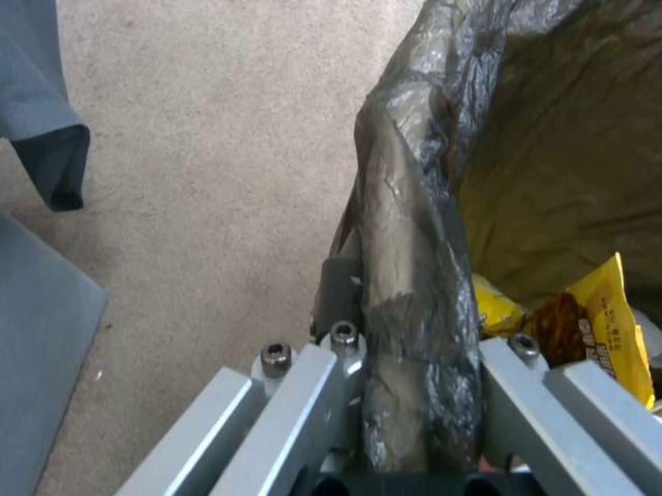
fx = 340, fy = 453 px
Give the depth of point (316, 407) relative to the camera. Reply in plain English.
In camera coordinates, point (316, 407) has a depth of 0.081 m.
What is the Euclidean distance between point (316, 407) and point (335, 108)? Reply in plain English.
In the real scene, point (316, 407) and point (335, 108) are separated by 0.346 m, point to point.
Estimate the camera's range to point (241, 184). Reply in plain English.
Seen from the camera, point (241, 184) lies at a depth of 0.358 m.
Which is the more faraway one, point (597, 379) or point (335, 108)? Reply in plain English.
For point (597, 379) versus point (335, 108), the deeper object is point (335, 108).
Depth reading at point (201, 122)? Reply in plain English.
Along the camera's viewing axis, point (201, 122) is 0.374 m out.
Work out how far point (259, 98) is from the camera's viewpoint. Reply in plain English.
The camera sees point (259, 98) at a depth of 0.387 m.
